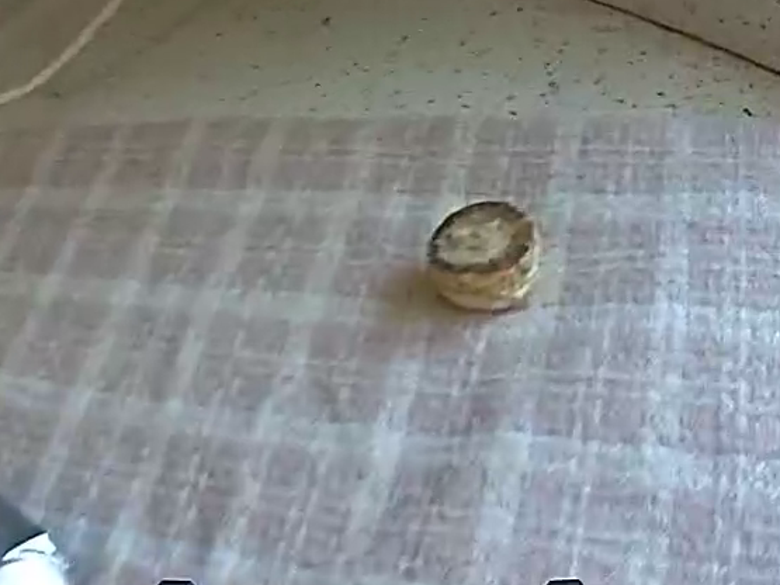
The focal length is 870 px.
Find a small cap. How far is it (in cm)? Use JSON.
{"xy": [484, 258], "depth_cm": 26.0}
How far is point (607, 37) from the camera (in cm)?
34.9
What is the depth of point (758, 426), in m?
0.218
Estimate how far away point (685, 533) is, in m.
0.209
